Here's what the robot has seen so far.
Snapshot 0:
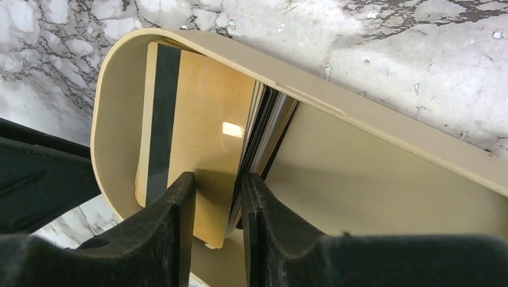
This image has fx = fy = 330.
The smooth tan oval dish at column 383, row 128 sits 4.1 in from the camera.
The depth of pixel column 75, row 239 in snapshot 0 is 10.9 in.
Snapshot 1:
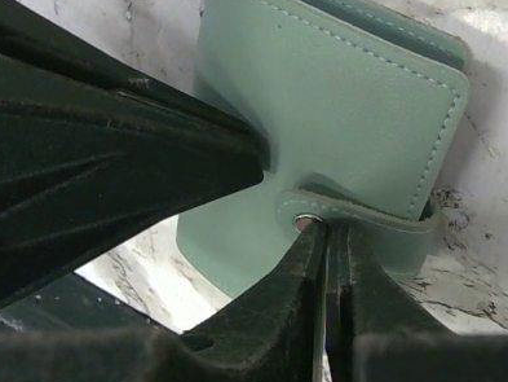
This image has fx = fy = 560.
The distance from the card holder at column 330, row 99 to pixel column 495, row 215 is 2.1 in.
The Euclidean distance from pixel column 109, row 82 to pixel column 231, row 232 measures 2.5 in.
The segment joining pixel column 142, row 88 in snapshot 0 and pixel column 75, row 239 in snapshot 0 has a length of 7.3 in.
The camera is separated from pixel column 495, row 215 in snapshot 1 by 5.5 in.
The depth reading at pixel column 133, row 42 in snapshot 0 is 5.5 in.
